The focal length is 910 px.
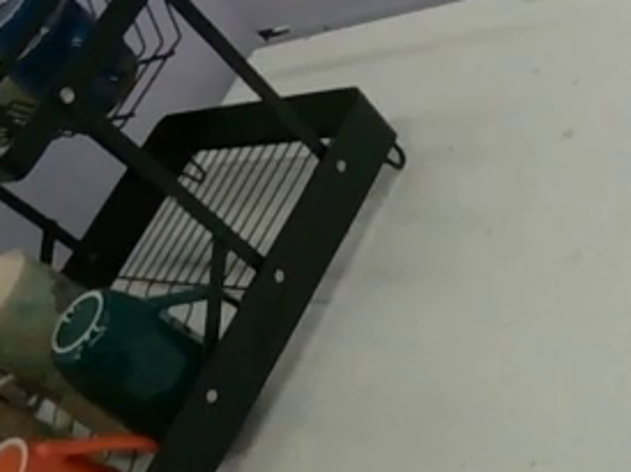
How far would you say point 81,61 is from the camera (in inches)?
20.80

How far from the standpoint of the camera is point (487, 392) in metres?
0.507

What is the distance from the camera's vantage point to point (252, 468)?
598 mm

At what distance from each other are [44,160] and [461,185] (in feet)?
1.497

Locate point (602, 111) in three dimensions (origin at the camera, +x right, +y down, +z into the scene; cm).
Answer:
(18.3, -7.8, 58.9)

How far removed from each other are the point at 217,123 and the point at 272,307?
27.5cm

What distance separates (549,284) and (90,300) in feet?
0.937

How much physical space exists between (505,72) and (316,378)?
0.267 meters

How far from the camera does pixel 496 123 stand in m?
0.654

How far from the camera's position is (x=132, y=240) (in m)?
0.858

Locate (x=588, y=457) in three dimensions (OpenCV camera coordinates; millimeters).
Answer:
(136, 110, 438)

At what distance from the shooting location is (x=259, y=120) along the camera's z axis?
78.8 cm

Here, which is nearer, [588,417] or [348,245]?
[588,417]

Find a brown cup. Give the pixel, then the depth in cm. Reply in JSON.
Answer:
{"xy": [10, 420], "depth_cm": 61.5}

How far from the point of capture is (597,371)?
468mm

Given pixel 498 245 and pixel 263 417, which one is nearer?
pixel 498 245

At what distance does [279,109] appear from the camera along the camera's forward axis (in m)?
0.623

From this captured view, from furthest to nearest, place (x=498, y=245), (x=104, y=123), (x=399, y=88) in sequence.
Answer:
(x=399, y=88), (x=498, y=245), (x=104, y=123)
